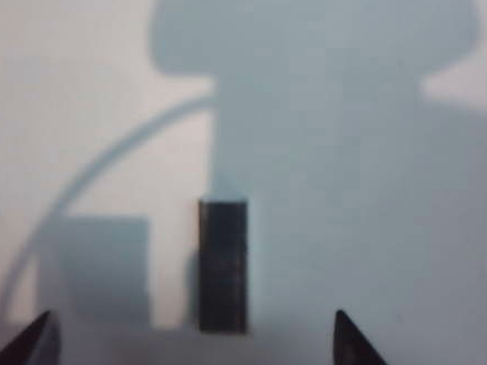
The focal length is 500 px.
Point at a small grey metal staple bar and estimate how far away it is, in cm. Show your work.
Position in the image: (222, 264)
Endpoints: (221, 333), (223, 200)
Size in pixels = sqrt((223 - 221)**2 + (333 - 200)**2) = 133 px
Real size ~ 3.5 cm
Depth = focal length * real size / size in pixels = 500 * 3.5 / 133 = 13.2 cm
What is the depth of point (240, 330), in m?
0.133
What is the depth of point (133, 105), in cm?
13.6
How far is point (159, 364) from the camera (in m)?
0.139
